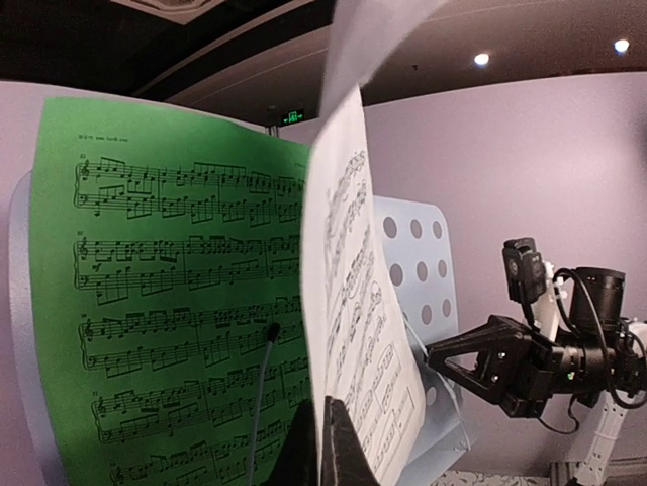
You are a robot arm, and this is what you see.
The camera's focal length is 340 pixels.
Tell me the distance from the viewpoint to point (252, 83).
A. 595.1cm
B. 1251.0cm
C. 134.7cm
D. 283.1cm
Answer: D. 283.1cm
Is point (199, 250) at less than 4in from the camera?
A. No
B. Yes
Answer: A. No
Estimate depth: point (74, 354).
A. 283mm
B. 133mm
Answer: B. 133mm
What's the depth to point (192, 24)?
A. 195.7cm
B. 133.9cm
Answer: A. 195.7cm
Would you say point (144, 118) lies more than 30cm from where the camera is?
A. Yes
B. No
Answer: B. No
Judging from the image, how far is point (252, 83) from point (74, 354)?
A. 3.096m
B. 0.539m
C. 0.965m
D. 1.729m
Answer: A. 3.096m
